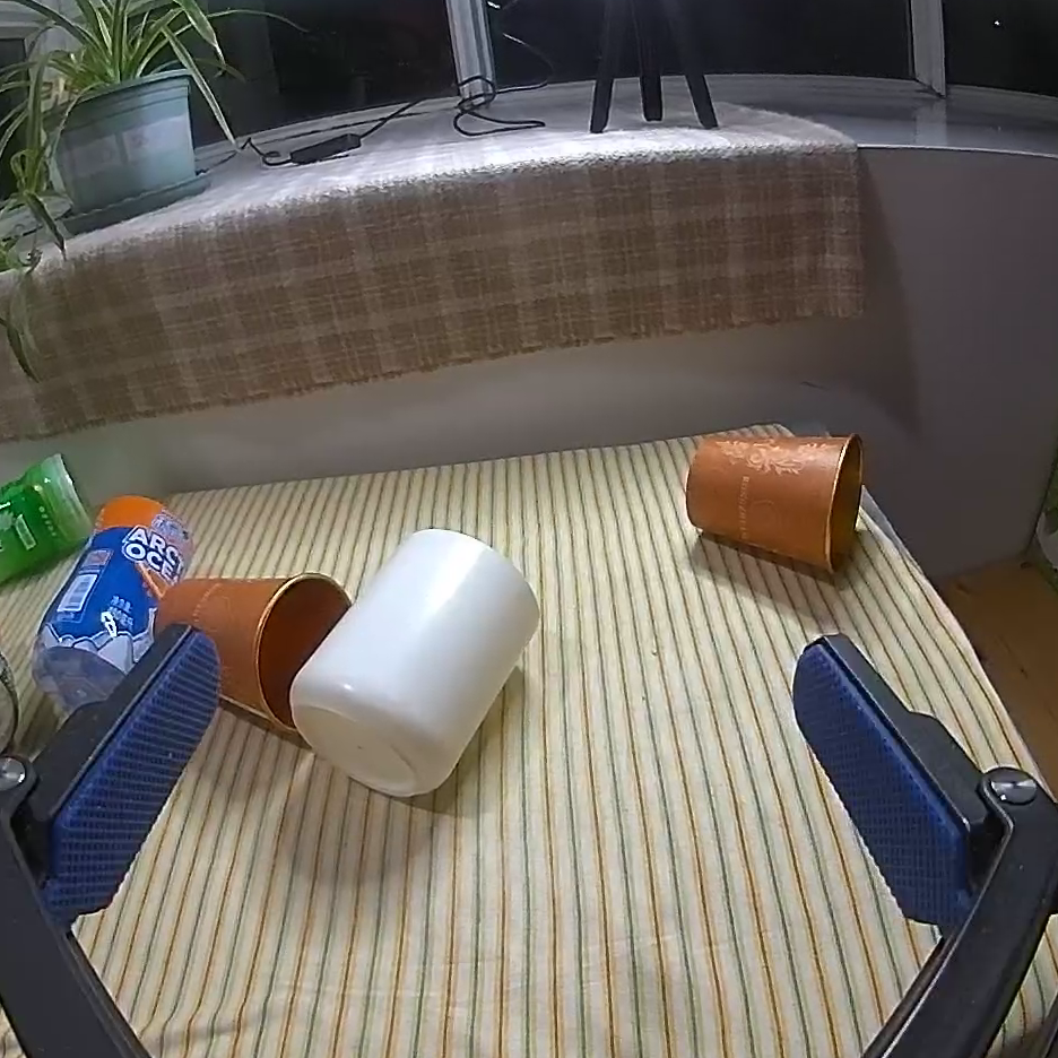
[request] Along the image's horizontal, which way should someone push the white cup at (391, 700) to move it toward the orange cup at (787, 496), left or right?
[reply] right
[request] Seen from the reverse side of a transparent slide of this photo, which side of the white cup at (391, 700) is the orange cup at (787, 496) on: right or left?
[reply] left
